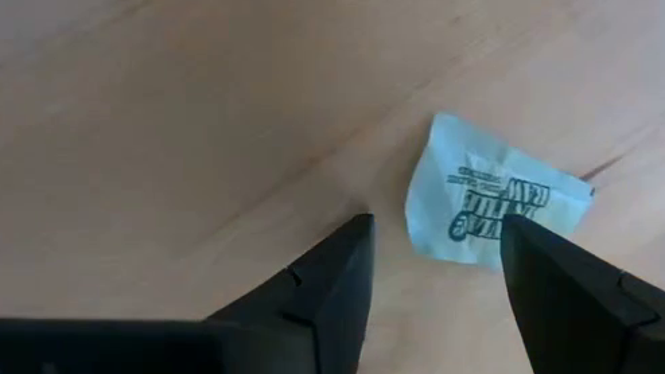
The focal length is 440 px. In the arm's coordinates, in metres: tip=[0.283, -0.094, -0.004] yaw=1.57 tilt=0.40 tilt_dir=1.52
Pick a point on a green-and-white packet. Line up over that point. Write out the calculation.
Green-and-white packet: pixel (489, 195)
Where the gripper would land: (419, 226)
Error right in the picture ~ 0.021 m
Error up in the picture ~ 0.005 m
Picture right, in the arm's axes = (cos(yaw), sin(yaw)) = (cos(1.57), sin(1.57)) = (0.001, 1.000)
Picture up, in the arm's axes = (-sin(yaw), cos(yaw)) = (-1.000, 0.001)
Move = error right * picture right + error up * picture up = 0.021 * (0.001, 1.000) + 0.005 * (-1.000, 0.001) = (-0.005, 0.021) m
Goal = tip + move = (0.283, -0.094) + (-0.005, 0.021) = (0.278, -0.073) m
Distance to move = sqrt((-0.005)**2 + 0.021**2) = 0.022 m
Lined up to begin with (within 0.02 m)? 0.022 >= 0.02, so no
